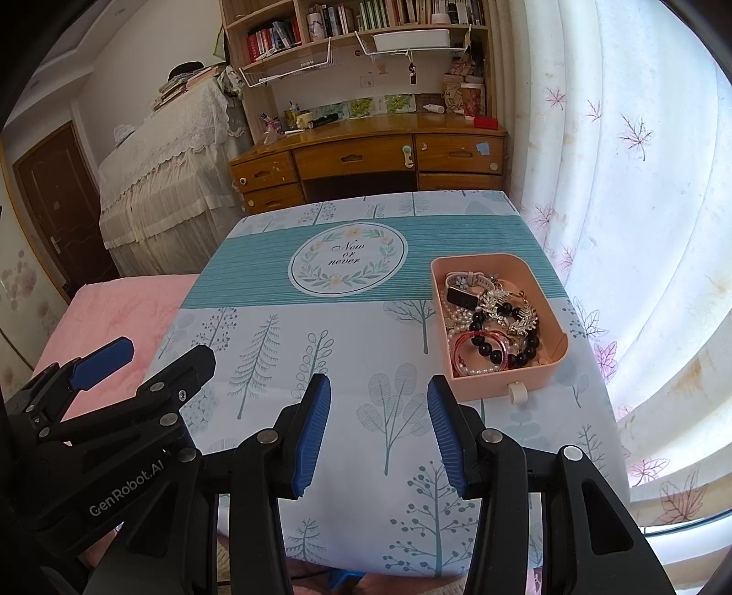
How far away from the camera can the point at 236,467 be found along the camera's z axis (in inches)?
2.47

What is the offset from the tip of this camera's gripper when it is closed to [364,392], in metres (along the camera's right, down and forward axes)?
(-0.015, 0.048, 0.166)

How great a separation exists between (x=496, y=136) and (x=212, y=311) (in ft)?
3.40

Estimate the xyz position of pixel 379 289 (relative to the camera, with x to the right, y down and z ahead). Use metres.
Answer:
(0.001, -0.036, 0.401)

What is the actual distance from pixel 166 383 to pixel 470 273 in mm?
358

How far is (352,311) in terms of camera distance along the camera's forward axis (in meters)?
0.38

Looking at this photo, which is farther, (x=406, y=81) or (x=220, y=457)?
(x=406, y=81)

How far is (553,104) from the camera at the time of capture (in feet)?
1.48

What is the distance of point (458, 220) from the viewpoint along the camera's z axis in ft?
1.65

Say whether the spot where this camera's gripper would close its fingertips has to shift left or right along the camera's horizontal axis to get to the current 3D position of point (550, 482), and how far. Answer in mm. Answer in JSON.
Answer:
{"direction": "right", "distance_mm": 51}

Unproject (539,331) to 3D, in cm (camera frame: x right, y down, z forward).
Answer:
(19.6, 2.0, 30.1)

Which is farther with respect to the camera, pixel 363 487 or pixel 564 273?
pixel 564 273

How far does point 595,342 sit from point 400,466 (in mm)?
452

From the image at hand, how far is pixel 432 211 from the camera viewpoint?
0.54m

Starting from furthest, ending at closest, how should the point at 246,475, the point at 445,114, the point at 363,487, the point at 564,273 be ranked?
1. the point at 445,114
2. the point at 564,273
3. the point at 363,487
4. the point at 246,475

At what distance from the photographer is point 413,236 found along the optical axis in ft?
1.58

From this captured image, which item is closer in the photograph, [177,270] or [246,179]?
[246,179]

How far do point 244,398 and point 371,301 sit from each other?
21.3cm

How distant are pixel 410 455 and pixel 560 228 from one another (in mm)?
591

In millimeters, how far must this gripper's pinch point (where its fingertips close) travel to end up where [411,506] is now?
159

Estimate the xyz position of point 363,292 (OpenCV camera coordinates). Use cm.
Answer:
(-2.0, -3.1, 40.2)

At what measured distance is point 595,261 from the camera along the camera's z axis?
36.5 cm

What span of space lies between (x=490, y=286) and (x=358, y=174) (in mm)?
904

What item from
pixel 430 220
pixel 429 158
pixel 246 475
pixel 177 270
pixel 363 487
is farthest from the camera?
pixel 177 270

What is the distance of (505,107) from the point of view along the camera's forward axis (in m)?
0.77

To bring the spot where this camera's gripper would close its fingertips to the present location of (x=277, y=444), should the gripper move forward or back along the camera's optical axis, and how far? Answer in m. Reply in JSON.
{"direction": "back", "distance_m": 0.054}

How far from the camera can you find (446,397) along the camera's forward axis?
103 millimetres
